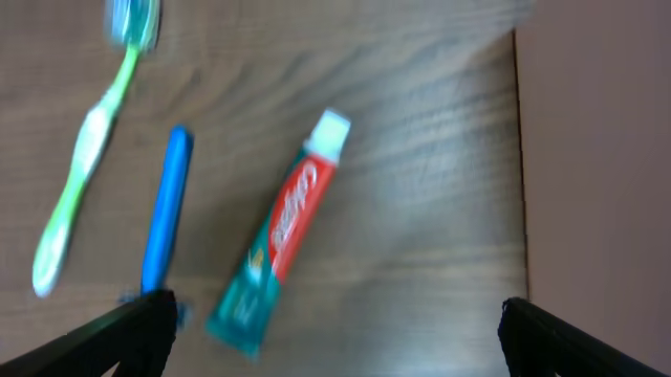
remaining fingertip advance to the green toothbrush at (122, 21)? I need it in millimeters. 126 mm
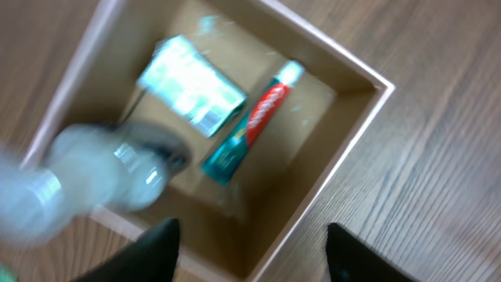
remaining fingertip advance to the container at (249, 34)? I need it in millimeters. 208 mm
